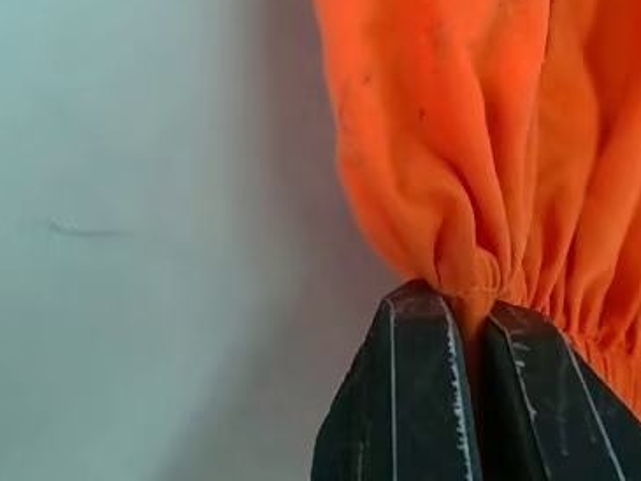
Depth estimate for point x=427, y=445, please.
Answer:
about 6.1 cm
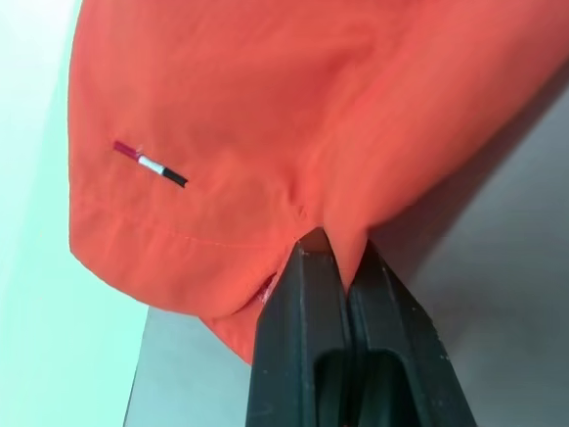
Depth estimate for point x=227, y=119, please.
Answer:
about 11.1 cm
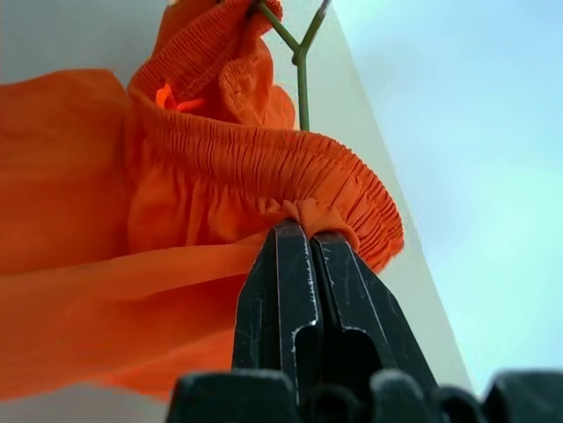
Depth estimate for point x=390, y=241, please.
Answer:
about 11.5 cm
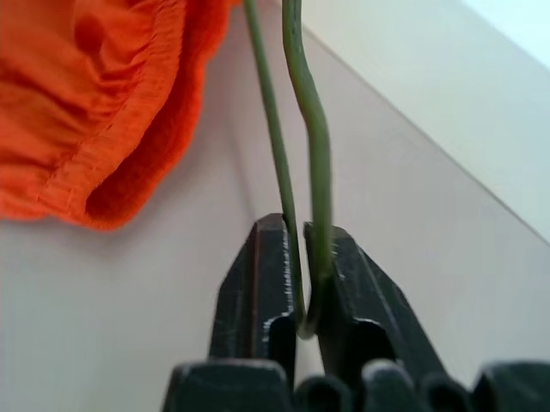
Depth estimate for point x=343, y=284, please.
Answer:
about 6.5 cm
